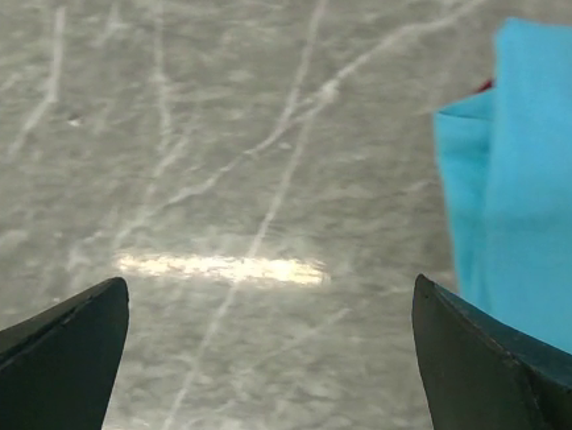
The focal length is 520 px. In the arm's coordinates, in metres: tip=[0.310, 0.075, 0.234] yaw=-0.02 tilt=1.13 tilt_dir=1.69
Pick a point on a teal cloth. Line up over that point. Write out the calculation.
Teal cloth: pixel (570, 160)
Going straight down, the gripper lands at: (377, 326)
Offset right in the image ~ 0.109 m
Offset up in the image ~ 0.071 m
Image right, in the arm's axes = (cos(yaw), sin(yaw)) = (cos(-0.02), sin(-0.02)) = (1.000, -0.020)
Image up, in the arm's axes = (-sin(yaw), cos(yaw)) = (0.020, 1.000)
Move = offset right * image right + offset up * image up = 0.109 * (1.000, -0.020) + 0.071 * (0.020, 1.000) = (0.110, 0.069) m
New position = tip + move = (0.310, 0.075) + (0.110, 0.069) = (0.420, 0.144) m
Distance to move = sqrt(0.110**2 + 0.069**2) = 0.130 m
Lined up before the move (within 0.02 m)? 0.130 >= 0.02, so no
